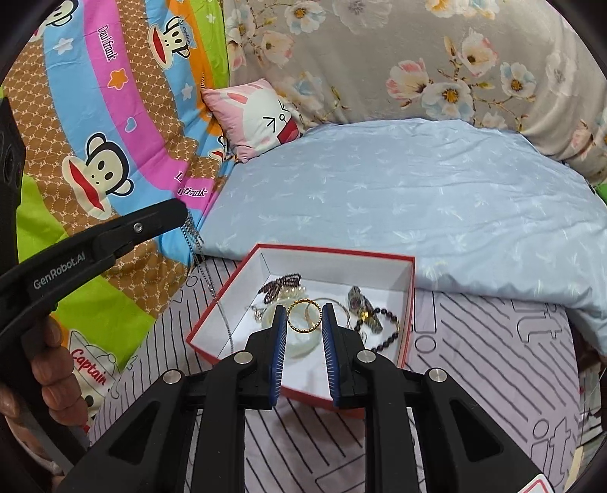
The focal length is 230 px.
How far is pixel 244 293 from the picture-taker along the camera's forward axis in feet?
1.099

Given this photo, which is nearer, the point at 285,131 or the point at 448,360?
the point at 448,360

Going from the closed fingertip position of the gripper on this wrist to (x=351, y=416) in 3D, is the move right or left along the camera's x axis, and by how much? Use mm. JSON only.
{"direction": "right", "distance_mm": 46}

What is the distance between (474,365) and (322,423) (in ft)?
0.590

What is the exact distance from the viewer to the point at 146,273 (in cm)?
42.8

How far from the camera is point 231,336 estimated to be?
308 mm

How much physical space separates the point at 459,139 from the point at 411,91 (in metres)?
0.277

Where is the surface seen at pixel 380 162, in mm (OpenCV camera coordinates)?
(200, -245, 566)

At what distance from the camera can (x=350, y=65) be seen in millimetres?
689

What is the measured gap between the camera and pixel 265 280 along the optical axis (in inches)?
14.98

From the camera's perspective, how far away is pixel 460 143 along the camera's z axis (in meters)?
0.591

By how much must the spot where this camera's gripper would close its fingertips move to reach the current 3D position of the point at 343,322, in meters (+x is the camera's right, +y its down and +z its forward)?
(0.048, 0.049, 0.160)

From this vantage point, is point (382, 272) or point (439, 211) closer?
point (382, 272)

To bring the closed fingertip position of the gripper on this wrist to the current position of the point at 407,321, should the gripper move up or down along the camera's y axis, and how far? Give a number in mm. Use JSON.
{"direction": "down", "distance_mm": 32}

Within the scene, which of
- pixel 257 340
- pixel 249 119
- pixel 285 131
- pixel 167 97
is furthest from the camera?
pixel 285 131

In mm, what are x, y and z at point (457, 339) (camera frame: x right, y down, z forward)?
(182, 100, 225)

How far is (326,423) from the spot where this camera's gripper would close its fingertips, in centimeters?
15.2

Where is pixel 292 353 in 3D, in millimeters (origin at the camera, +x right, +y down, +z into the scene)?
(-14, 114, 255)

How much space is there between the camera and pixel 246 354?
8.1 cm

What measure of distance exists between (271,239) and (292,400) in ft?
0.854

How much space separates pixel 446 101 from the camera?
65.2 cm

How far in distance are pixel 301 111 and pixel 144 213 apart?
104.9 cm

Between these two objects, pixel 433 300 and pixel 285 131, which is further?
pixel 285 131

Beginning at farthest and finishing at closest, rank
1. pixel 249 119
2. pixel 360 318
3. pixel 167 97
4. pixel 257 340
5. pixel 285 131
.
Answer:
pixel 285 131, pixel 249 119, pixel 167 97, pixel 360 318, pixel 257 340

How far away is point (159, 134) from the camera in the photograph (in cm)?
51.4

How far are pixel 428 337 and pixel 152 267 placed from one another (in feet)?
1.706

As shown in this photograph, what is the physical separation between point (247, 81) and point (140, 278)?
935 mm
